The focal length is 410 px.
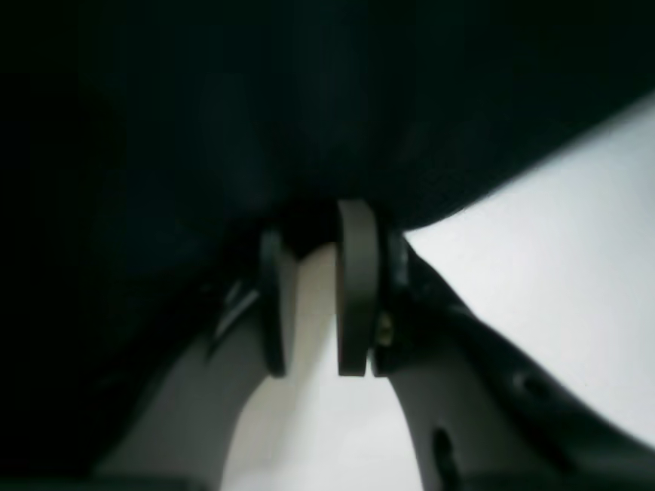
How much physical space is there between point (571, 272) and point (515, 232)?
0.029 meters

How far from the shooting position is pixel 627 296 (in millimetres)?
148

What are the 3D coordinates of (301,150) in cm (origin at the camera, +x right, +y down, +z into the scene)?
(-0.7, -2.5, 10.9)

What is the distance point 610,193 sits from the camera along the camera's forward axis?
0.137m

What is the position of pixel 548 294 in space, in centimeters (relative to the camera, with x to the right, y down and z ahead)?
(7.7, 1.7, 14.3)

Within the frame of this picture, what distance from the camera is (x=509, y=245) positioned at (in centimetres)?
13.5

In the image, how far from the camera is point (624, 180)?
0.447 feet

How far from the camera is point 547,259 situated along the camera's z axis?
140mm

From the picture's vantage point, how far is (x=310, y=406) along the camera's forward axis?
0.412 ft

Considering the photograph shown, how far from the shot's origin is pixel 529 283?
14.1 cm

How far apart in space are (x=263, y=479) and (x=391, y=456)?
42 millimetres

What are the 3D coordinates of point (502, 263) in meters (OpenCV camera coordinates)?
(0.059, 0.006, 0.137)

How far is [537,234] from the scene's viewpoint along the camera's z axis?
13.6cm

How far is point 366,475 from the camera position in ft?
0.439
